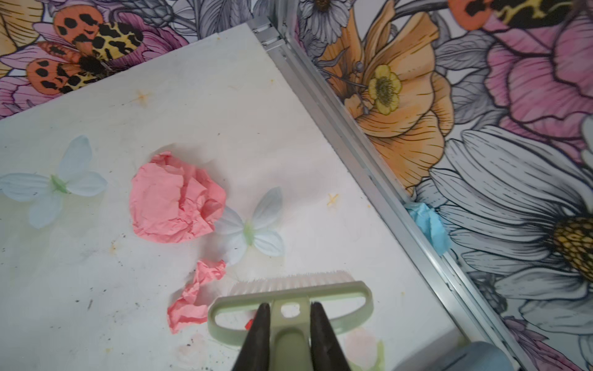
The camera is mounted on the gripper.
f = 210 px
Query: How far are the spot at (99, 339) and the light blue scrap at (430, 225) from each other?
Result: 45.4 cm.
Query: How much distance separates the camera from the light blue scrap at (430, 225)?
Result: 32.8 cm.
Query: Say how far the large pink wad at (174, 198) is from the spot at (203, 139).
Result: 9.9 cm.
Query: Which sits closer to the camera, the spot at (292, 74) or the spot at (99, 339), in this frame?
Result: The spot at (99, 339).
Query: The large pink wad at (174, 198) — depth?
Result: 23.4 cm.
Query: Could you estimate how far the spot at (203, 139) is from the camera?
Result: 29.6 cm.
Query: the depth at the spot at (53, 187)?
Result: 25.7 cm.
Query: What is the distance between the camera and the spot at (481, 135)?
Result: 23.2 cm.
